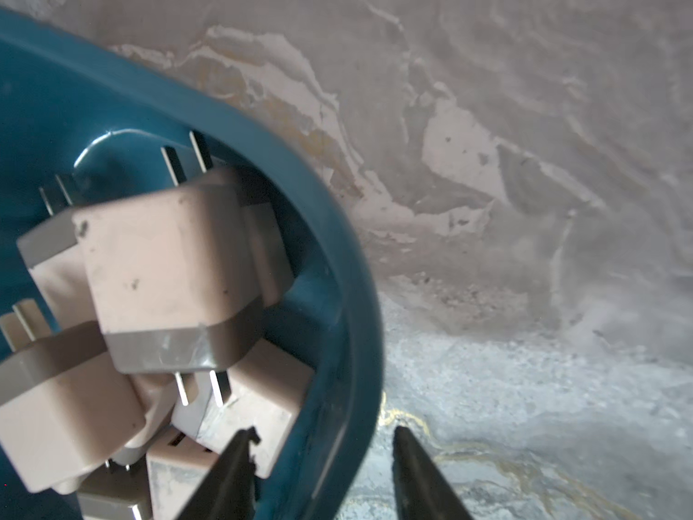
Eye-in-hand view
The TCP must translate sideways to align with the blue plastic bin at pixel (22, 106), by 10.5 centimeters left.
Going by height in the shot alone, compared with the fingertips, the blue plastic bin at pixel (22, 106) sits higher.
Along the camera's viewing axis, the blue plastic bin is 10.4 centimeters out.
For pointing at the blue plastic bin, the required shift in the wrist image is up.
